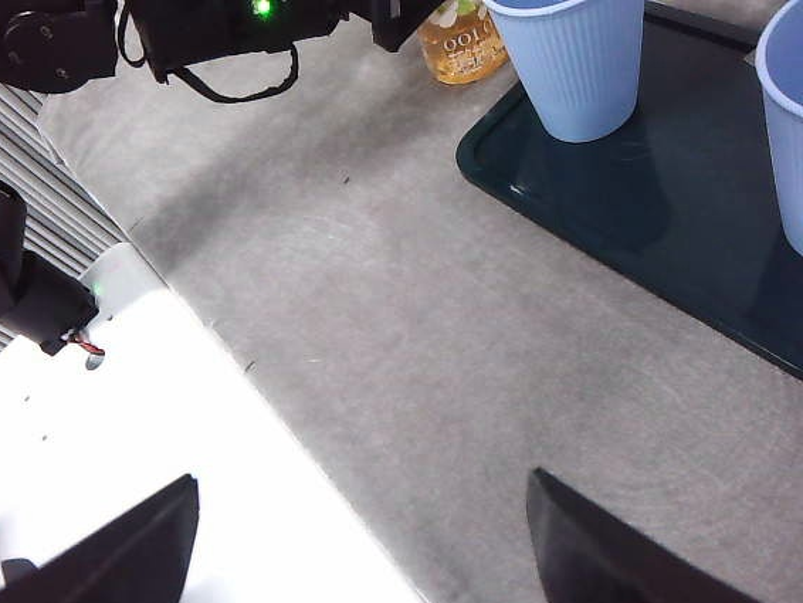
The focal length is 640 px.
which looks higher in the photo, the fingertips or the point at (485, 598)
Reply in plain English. In the photo, the fingertips appear higher than the point at (485, 598).
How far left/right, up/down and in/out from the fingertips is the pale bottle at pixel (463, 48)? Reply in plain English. About 2.7 inches to the right, 3.8 inches up and 14.7 inches forward.
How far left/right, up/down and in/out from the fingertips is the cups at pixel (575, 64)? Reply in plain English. About 4.4 inches to the right, 3.3 inches up and 10.2 inches forward.
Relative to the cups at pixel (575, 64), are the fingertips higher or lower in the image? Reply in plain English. The fingertips are lower in the image.
